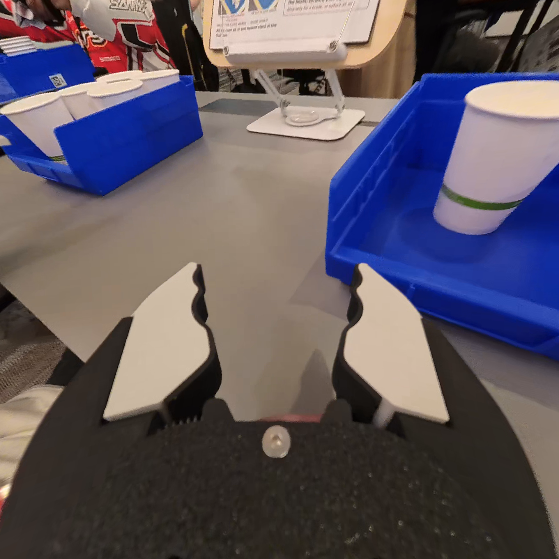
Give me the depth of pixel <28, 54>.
70 cm
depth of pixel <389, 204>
29 cm
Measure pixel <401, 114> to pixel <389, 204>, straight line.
9 cm
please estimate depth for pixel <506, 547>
4 cm
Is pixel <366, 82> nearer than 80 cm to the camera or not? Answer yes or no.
No
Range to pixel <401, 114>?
25 cm
